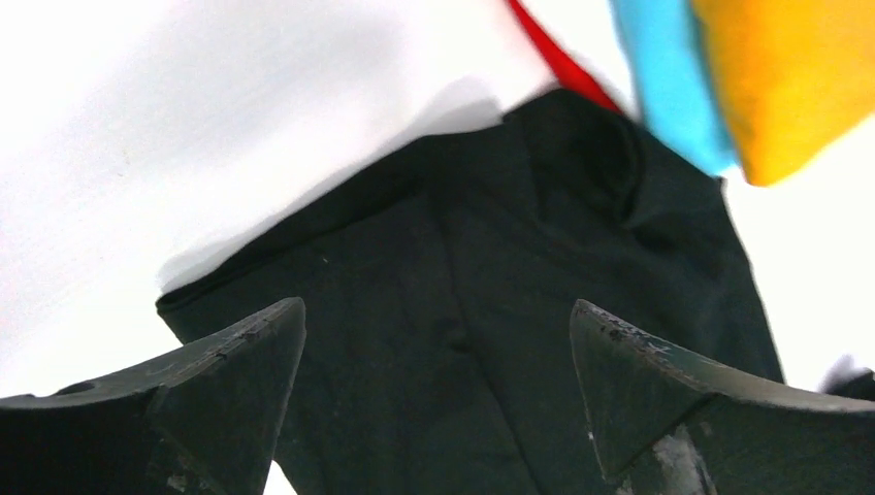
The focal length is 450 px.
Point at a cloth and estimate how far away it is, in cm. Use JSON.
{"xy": [529, 213], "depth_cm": 25.1}
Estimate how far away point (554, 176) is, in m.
0.248
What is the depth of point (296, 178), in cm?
20.5
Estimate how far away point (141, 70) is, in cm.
17.5
